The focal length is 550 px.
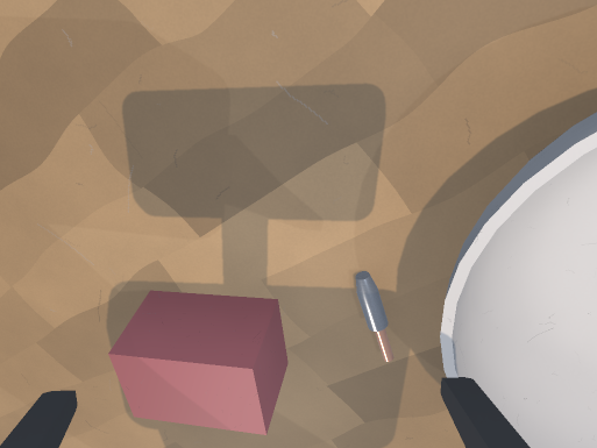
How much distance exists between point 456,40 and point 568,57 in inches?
1.11

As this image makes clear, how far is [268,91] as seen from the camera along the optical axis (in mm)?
165

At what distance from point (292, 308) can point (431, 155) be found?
82mm

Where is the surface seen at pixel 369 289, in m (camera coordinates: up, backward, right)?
(-0.023, -0.190, 0.024)

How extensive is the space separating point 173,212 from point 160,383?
6.3 cm

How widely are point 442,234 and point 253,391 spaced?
8.3cm

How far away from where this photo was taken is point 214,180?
18.7cm

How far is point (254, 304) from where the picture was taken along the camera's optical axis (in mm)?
209

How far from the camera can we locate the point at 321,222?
18.7 cm

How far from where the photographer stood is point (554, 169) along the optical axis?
0.11 meters

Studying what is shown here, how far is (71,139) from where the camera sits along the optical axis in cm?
19.0

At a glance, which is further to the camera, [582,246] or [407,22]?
[582,246]

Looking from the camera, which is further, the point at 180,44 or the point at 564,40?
the point at 180,44

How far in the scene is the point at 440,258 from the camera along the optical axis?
185mm

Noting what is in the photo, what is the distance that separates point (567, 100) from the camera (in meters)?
0.15

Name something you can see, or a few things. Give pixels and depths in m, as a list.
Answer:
- plug (374,312): 0.194 m
- block (203,360): 0.187 m

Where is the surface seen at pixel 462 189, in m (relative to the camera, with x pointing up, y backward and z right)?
(0.011, -0.169, 0.050)
